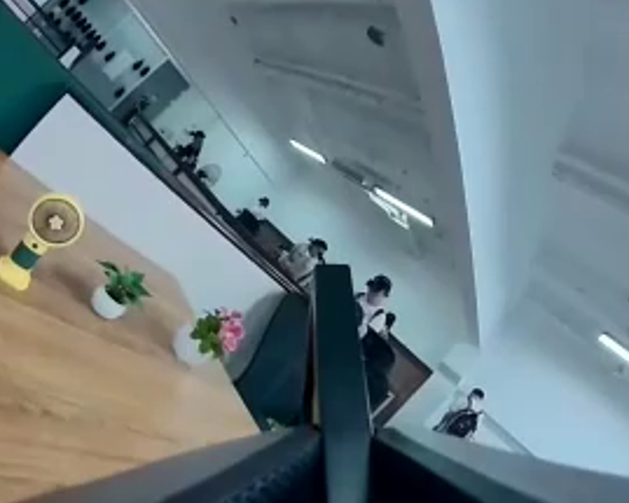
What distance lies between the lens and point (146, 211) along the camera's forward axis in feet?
3.099

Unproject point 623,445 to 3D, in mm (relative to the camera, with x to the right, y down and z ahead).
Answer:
(3682, 2370, 3036)

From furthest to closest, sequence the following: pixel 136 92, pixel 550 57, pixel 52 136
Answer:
pixel 136 92, pixel 550 57, pixel 52 136

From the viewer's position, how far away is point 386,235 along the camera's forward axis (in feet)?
18.499

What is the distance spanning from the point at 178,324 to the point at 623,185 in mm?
3299

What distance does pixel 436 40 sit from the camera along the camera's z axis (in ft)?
4.270

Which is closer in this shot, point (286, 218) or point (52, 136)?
point (52, 136)

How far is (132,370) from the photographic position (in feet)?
1.749

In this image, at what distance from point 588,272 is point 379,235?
10.312ft

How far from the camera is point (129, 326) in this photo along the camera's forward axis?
25.10 inches

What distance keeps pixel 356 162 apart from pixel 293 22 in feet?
7.939

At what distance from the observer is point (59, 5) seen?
13.412ft

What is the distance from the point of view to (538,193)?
2.804 metres

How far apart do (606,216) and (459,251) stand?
1504 mm

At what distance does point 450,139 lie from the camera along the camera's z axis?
1.774 metres

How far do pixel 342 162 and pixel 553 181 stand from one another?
3.665 metres

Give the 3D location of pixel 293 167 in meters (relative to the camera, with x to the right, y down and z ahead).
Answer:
(-0.380, -1.490, 6.154)

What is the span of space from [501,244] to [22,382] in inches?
130.91

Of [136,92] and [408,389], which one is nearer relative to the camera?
[408,389]

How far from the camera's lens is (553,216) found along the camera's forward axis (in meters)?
3.220

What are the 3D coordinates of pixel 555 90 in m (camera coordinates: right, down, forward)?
(1.669, -1.146, 2.031)

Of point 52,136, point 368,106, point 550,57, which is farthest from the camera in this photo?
point 368,106

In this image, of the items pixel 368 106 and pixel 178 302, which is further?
pixel 368 106
